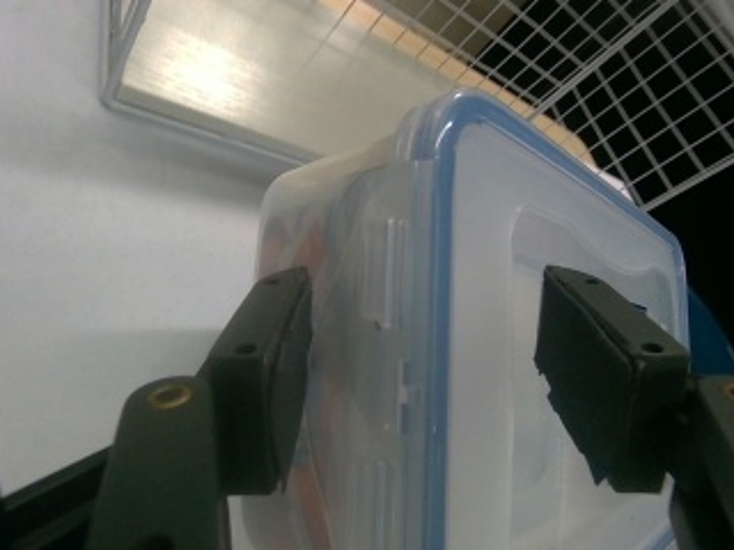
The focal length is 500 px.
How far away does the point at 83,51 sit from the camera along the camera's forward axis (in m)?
0.216

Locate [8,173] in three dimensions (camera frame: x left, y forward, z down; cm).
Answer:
(12.4, 17.4, -3.5)

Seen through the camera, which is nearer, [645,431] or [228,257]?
[645,431]

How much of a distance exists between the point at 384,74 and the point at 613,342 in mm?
326

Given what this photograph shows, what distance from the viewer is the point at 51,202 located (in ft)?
0.586

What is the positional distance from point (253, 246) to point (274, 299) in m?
0.142

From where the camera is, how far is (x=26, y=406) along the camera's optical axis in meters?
0.147

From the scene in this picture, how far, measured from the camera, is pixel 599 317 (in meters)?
0.080

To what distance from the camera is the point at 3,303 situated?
0.508 feet

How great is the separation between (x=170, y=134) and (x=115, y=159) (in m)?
0.032

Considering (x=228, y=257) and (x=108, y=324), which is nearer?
(x=108, y=324)

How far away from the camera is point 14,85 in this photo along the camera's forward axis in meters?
0.190

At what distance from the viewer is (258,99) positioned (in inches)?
10.20

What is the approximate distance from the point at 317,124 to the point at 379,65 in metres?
0.114

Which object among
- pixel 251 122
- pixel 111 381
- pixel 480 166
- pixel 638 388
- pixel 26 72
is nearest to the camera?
pixel 638 388

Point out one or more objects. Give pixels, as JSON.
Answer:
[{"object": "box", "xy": [489, 344]}]

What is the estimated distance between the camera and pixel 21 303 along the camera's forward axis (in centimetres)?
15.8

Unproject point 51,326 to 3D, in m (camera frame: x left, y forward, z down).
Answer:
(0.100, 0.160, 0.016)
